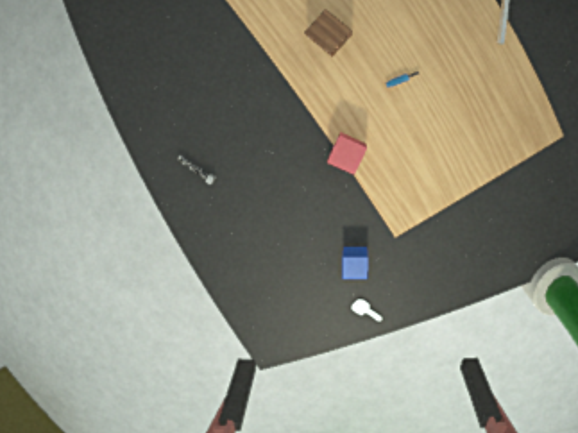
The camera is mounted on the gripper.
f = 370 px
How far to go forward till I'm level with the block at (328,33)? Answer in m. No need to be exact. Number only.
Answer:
0.26
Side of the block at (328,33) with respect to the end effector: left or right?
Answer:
left
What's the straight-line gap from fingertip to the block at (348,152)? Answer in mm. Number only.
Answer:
277
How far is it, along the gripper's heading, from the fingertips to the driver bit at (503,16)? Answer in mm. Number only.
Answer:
294
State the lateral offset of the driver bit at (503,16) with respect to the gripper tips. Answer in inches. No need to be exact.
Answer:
right: 7
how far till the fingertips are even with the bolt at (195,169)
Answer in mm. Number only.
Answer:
301
